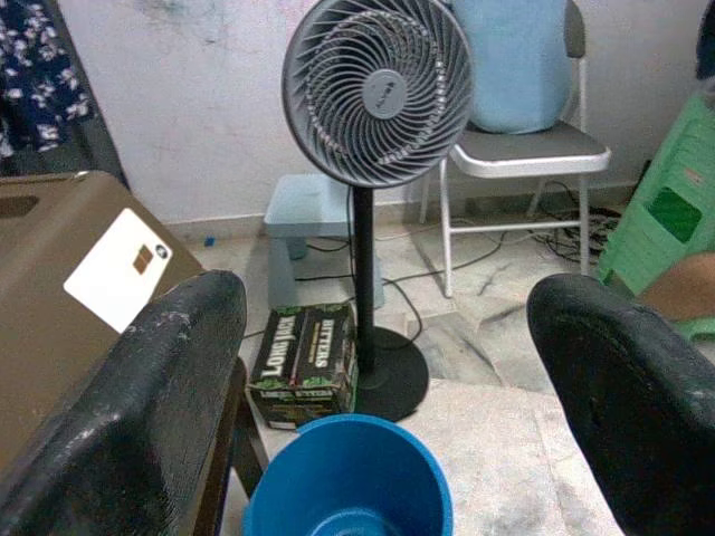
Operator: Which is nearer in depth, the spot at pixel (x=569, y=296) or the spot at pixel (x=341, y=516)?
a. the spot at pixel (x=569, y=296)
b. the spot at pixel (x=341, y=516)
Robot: a
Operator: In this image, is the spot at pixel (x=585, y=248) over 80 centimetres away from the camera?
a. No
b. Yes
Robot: b
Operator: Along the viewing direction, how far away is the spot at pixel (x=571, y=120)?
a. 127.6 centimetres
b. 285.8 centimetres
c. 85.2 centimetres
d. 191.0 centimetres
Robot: a
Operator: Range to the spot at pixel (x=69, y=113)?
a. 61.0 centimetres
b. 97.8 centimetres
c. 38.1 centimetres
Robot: b
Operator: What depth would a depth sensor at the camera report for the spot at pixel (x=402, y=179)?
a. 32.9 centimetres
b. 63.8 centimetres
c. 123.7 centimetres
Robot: b
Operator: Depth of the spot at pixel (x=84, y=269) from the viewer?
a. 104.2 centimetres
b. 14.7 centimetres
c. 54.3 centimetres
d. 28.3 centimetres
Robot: d
